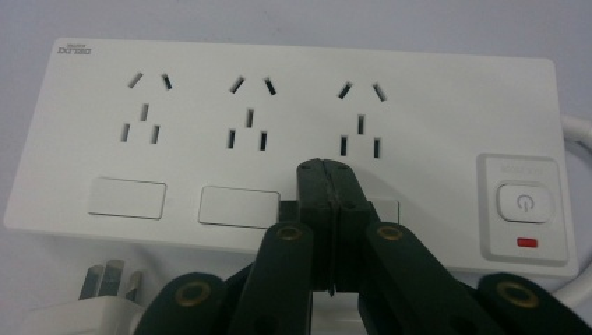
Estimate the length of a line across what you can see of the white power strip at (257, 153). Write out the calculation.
Actual span ≈ 21.3 cm
Opposite edges: (25, 142), (566, 169)
Span in pixels = √((566 - 25)² + (169 - 142)²) = 542 px
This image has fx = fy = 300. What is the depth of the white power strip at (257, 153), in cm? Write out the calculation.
Distance from the camera = focal length · actual span / span in pixels = 300 · 21.3 / 542 = 11.8 cm
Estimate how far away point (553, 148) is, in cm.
11.3
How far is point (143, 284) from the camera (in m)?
0.133
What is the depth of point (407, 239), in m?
0.069
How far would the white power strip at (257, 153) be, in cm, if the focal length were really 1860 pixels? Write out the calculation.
Distance from the camera = focal length · actual span / span in pixels = 1860 · 21.3 / 542 = 73.1 cm
